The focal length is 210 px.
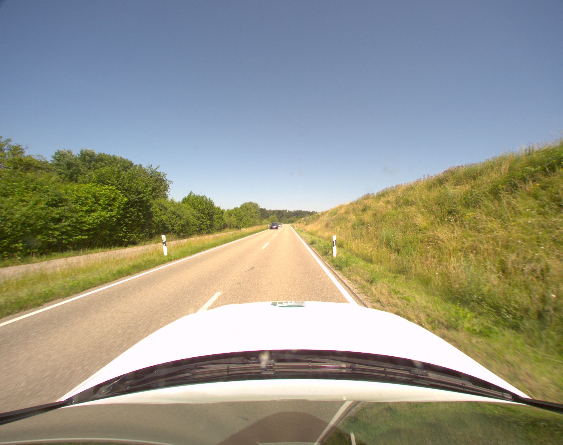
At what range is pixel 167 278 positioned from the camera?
19.0ft

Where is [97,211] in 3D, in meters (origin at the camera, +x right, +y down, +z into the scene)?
(-12.53, -0.65, 14.03)

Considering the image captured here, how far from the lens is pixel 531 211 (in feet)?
21.1

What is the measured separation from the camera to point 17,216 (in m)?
9.81

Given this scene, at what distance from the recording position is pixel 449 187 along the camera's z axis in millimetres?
11989

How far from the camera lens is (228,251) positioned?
444 inches

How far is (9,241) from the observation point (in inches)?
382

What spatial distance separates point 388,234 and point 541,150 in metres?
6.21

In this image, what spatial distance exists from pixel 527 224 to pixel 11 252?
65.9 feet

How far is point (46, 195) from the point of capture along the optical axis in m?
11.6

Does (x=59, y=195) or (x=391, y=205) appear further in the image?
(x=391, y=205)

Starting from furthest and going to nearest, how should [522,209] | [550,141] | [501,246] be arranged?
1. [550,141]
2. [522,209]
3. [501,246]

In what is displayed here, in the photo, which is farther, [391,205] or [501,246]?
[391,205]

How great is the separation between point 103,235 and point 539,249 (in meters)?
22.2

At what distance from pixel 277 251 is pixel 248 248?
228 centimetres

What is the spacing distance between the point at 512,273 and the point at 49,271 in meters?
11.9

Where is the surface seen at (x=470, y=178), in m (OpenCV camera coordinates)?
(10.11, -2.28, 11.53)

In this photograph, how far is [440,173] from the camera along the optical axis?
16.1 m

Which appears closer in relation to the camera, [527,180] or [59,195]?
[527,180]

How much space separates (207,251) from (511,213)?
11960 mm

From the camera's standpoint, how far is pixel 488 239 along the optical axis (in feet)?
20.1

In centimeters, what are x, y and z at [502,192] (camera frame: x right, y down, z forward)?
(834, -108, 808)

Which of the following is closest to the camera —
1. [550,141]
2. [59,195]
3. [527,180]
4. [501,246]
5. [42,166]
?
[501,246]
